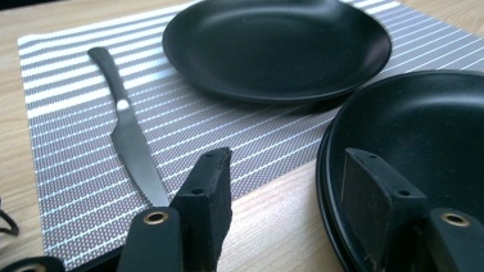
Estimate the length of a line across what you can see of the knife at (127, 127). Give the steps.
Physical span ≈ 1.9 cm
Edge pixels: (112, 134), (137, 124)
Span in pixels = √((137 - 112)² + (134 - 124)²) = 27 px
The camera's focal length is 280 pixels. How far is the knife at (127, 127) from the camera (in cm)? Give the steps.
Depth = focal length · physical span / span in pixels = 280 · 1.9 / 27 = 19.7 cm
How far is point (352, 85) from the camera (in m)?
0.21
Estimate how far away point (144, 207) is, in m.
0.17
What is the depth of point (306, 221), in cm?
16.5
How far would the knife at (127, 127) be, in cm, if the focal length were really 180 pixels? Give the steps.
Depth = focal length · physical span / span in pixels = 180 · 1.9 / 27 = 12.7 cm
